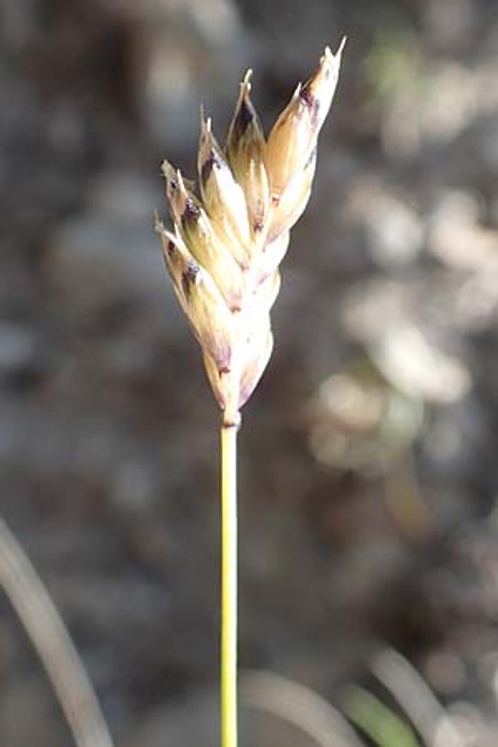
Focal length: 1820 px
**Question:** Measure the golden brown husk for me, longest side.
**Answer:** 0.5 inches

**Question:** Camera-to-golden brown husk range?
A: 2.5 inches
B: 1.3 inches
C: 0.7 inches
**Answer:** A

